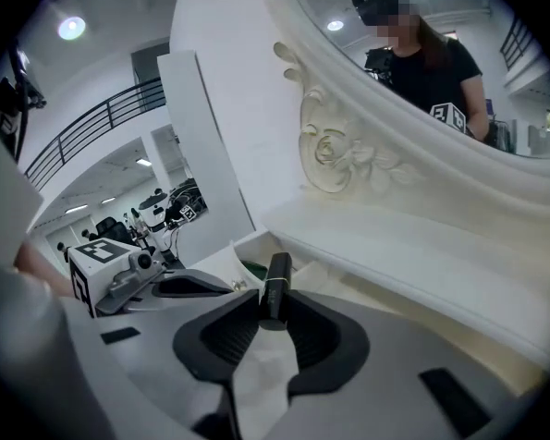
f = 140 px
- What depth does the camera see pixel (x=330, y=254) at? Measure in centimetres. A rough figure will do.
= 15
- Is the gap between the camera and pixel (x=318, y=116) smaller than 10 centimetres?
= No
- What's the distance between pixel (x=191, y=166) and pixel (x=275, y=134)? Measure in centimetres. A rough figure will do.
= 65
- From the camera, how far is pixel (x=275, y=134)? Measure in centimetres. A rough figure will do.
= 37
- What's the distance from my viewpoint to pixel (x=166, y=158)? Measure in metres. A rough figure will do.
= 2.81
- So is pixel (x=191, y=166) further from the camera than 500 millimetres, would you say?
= Yes
